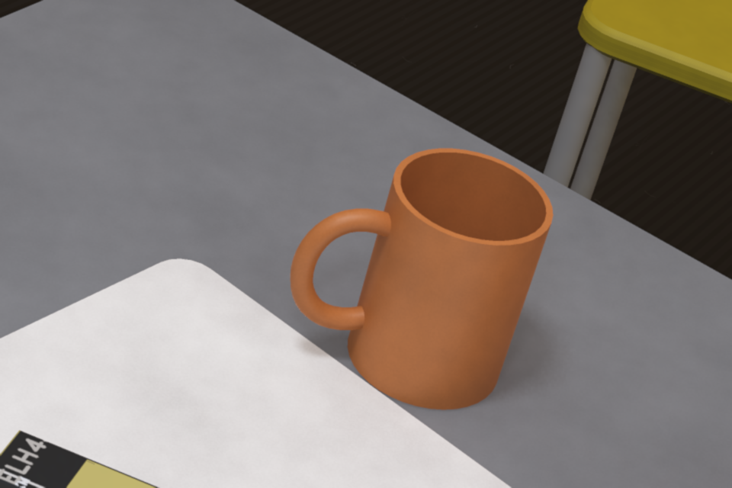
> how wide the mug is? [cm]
9.7 cm.
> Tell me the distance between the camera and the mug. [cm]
82.8 cm.
